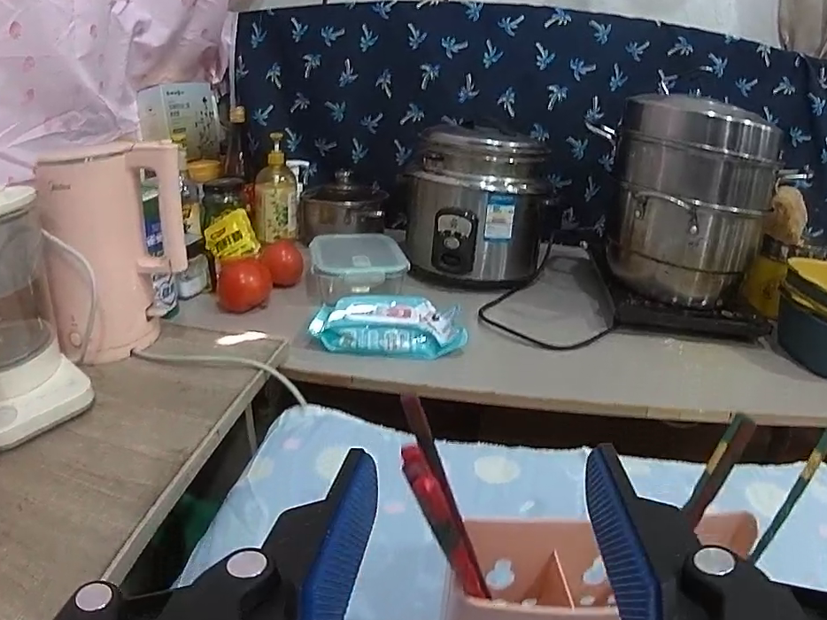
### is the rice cooker more than 9.7 cm across
yes

### Horizontal direction for moving the steel steamer pot at pixel 699,197 to the rice cooker? (left/right)
left

### In the photo, does the pink kettle lie right or left of the steel steamer pot at pixel 699,197?
left

### Measured from the camera, is the pink kettle farther or closer than the rice cooker?
closer

